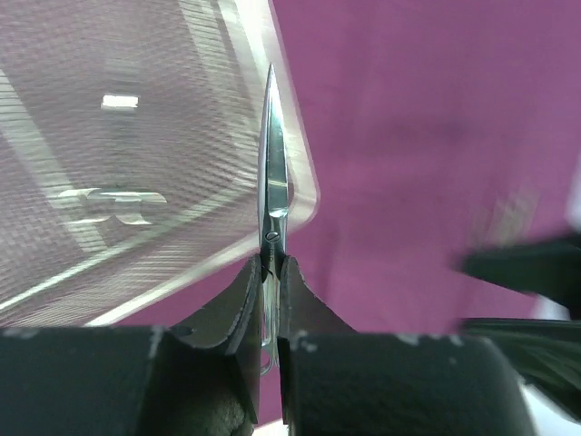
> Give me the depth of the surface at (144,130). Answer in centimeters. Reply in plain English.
The surface at (144,130) is at a depth of 28.3cm.
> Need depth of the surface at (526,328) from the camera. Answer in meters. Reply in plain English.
The camera sees the surface at (526,328) at a depth of 0.182m.
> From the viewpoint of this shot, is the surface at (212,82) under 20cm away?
No.
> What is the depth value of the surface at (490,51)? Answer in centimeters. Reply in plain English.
The surface at (490,51) has a depth from the camera of 45.1cm.
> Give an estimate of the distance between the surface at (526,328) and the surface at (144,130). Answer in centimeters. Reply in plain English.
The real-world distance between the surface at (526,328) and the surface at (144,130) is approximately 28.8cm.
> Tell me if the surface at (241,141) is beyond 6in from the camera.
Yes.
